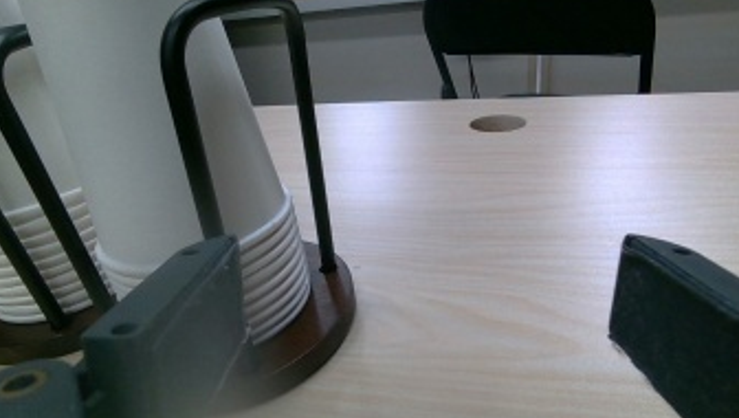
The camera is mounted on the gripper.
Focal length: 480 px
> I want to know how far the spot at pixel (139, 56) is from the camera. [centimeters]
14.1 centimeters.
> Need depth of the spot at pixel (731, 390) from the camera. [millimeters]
63 millimeters.
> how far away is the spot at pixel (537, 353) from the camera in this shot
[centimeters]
17.6 centimeters.
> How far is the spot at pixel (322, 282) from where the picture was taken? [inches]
8.5 inches.
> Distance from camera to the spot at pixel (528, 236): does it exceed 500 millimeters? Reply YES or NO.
NO.
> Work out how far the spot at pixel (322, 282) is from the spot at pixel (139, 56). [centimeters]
11.6 centimeters.
